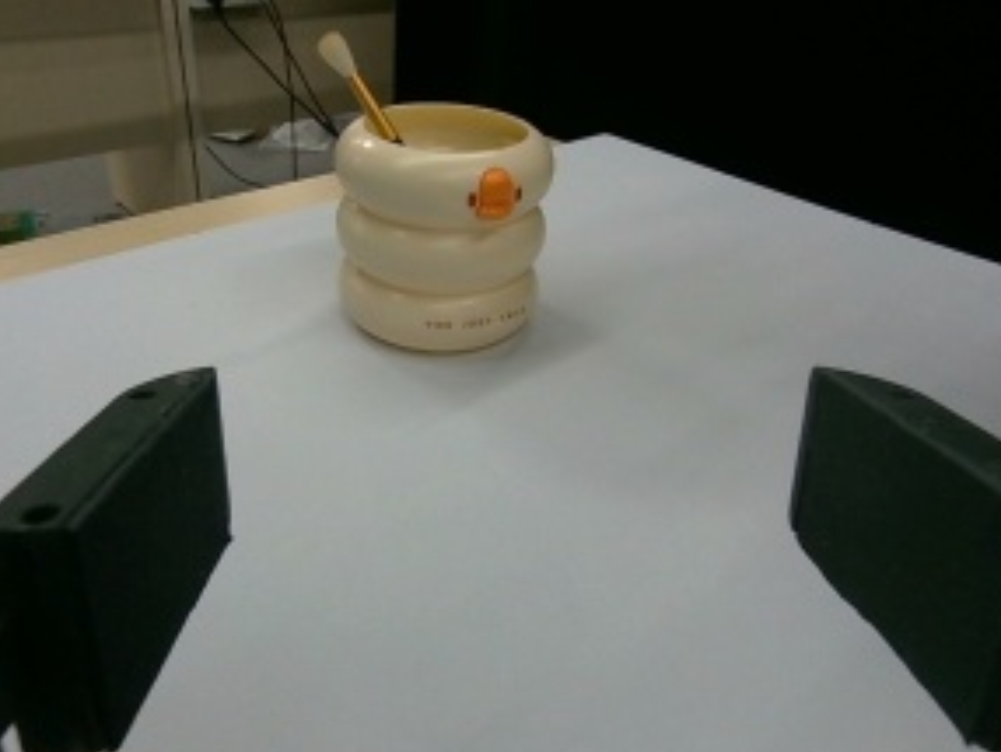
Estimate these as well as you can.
Tell me the distance from the camera to the cup.
Approximately 32.3cm.
I need the width of the cup.
Approximately 9.8cm.
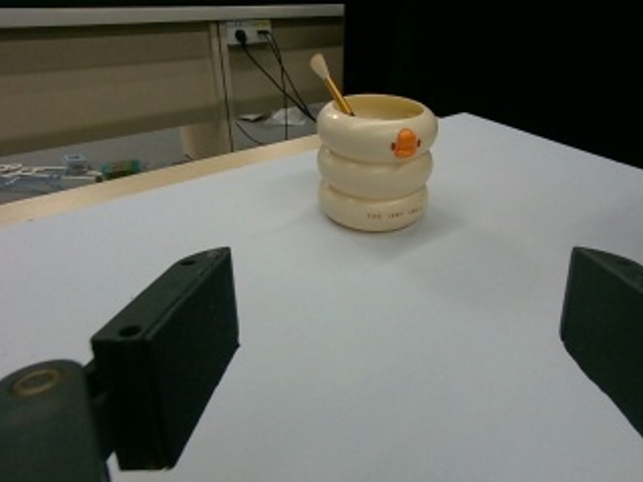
Tell me the distance from the camera to the cup.
Approximately 34.9cm.
